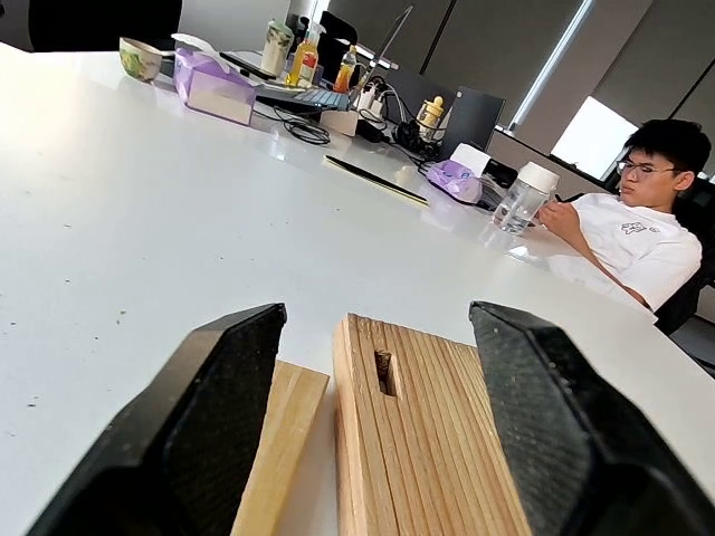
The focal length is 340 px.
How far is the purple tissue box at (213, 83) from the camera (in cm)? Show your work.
Physical size ≈ 7.0 cm
Endpoints: (205, 112), (219, 65)
Apparent size = √((219 - 205)² + (112 - 65)²) = 49 px
Depth = focal length × physical size / apparent size = 340 × 7.0 / 49 = 48.6 cm
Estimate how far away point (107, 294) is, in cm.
18.8
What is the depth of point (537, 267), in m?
0.664
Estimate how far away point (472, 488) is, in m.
0.152
